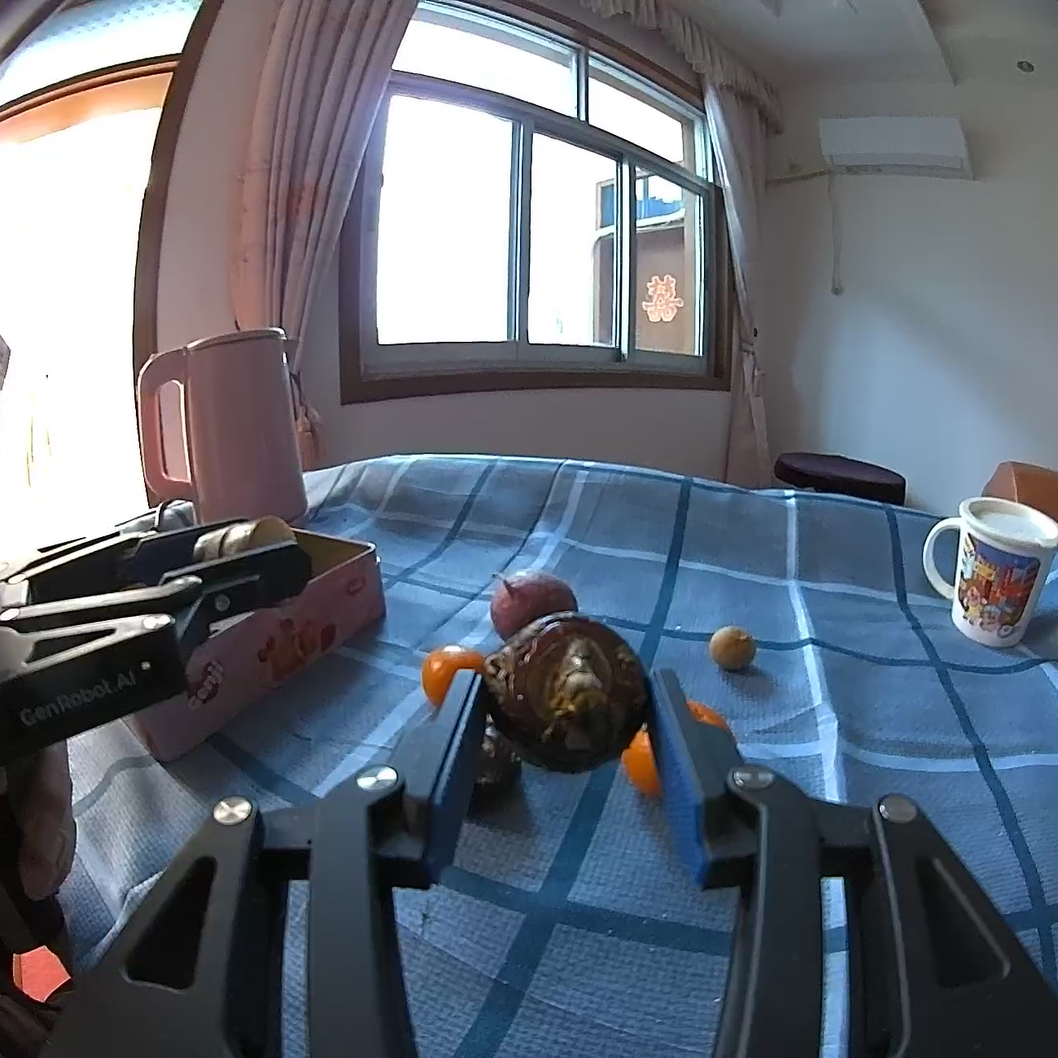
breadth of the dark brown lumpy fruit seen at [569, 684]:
4 cm.
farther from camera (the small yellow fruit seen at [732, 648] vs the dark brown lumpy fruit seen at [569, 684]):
The small yellow fruit.
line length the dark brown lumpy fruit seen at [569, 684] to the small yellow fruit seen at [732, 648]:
19 cm.
